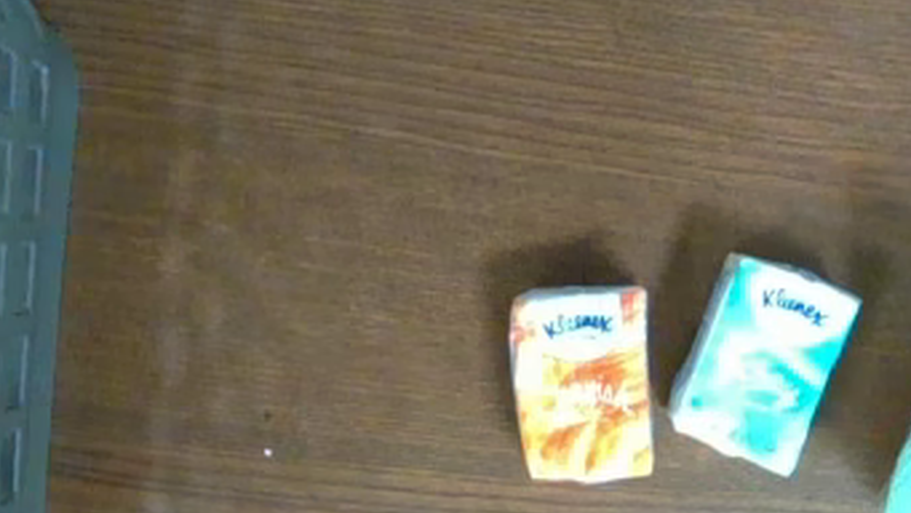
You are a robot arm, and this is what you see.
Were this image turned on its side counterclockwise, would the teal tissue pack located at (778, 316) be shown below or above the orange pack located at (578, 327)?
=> above
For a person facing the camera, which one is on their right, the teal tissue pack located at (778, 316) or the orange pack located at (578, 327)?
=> the orange pack
